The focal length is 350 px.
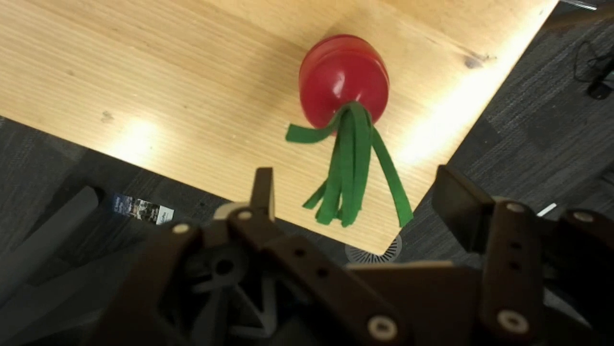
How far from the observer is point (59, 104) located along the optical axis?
0.294 metres

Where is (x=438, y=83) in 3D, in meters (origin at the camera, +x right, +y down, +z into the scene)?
(0.105, -0.074, 0.283)

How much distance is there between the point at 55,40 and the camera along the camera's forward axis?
0.268 metres

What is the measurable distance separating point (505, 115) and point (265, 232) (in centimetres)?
125.7

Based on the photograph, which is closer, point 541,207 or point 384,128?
point 384,128

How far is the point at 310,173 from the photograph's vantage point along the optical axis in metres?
0.327

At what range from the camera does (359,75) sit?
0.232m

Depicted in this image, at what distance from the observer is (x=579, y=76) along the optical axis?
1095mm

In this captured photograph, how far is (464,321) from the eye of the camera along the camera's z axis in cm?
7.7

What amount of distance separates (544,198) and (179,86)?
1389 mm

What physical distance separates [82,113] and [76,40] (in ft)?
0.199

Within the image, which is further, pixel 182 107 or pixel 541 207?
pixel 541 207

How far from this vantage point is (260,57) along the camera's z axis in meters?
0.276

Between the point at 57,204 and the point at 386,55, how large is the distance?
1460 mm

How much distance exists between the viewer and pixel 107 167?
1248mm

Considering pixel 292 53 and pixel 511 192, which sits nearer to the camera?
pixel 292 53

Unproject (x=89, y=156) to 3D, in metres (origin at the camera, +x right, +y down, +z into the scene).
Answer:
(-0.763, -0.064, 1.233)

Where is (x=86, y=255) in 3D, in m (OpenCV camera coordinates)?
(-0.877, 0.319, 1.394)

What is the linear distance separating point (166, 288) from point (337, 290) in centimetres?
4.1

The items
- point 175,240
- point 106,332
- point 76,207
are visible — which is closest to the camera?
point 106,332

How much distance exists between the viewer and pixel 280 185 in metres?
0.333

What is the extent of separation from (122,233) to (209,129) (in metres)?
1.245

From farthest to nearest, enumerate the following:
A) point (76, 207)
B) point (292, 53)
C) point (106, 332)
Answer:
1. point (76, 207)
2. point (292, 53)
3. point (106, 332)
